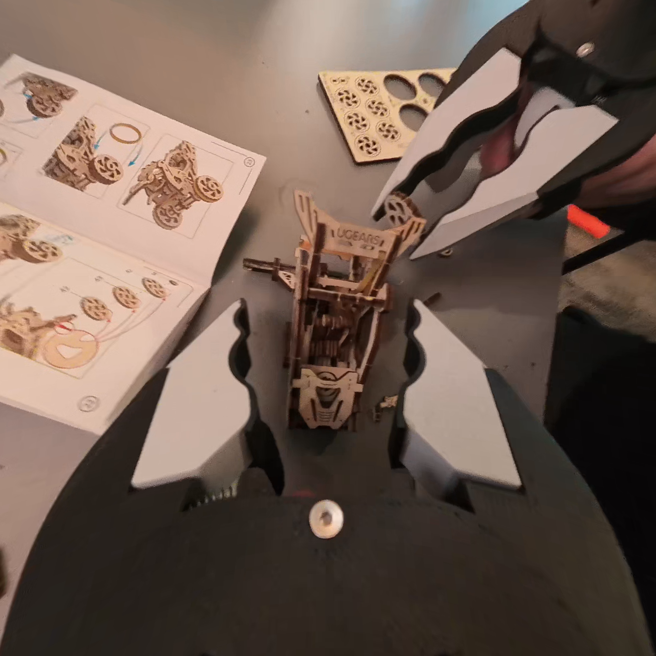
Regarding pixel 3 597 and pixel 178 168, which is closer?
pixel 3 597

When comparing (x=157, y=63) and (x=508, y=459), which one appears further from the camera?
(x=157, y=63)

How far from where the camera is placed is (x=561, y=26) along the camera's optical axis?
5.14 inches

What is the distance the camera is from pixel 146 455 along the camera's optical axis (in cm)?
6.4

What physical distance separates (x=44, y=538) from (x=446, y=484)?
0.079 meters

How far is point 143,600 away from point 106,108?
23.2cm

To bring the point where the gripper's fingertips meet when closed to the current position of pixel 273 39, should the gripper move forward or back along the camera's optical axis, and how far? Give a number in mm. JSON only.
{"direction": "forward", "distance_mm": 80}

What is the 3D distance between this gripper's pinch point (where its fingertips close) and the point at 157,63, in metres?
0.221

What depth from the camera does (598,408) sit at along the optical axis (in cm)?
19.5

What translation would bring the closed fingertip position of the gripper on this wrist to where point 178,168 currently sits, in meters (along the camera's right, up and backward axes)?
(-0.088, 0.078, -0.009)

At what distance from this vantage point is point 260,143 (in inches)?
7.89

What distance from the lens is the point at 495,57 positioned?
0.144 metres

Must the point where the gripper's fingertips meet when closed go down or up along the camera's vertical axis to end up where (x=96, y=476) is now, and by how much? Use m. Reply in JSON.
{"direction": "down", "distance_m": 0.047}

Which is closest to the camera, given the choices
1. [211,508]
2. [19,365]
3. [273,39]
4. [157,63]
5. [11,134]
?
[211,508]

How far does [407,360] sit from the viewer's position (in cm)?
10.6

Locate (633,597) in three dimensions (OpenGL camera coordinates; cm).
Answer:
(4.9, -4.4, -4.4)

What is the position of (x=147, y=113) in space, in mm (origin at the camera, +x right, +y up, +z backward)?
(-108, 128, -164)

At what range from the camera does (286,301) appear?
0.565 ft

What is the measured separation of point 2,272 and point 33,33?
0.188 m

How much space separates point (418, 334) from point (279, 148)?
0.594 feet

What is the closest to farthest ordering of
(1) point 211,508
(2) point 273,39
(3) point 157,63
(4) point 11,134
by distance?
(1) point 211,508, (4) point 11,134, (3) point 157,63, (2) point 273,39

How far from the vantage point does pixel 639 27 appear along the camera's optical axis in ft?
0.390

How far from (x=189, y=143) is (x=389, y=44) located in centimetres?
23.6

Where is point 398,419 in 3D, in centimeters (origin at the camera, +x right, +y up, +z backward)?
(1.9, -2.4, -7.2)

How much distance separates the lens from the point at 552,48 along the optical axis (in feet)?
0.437

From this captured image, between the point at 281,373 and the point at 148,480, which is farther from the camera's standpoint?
the point at 281,373

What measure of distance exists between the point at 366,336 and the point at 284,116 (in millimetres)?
191
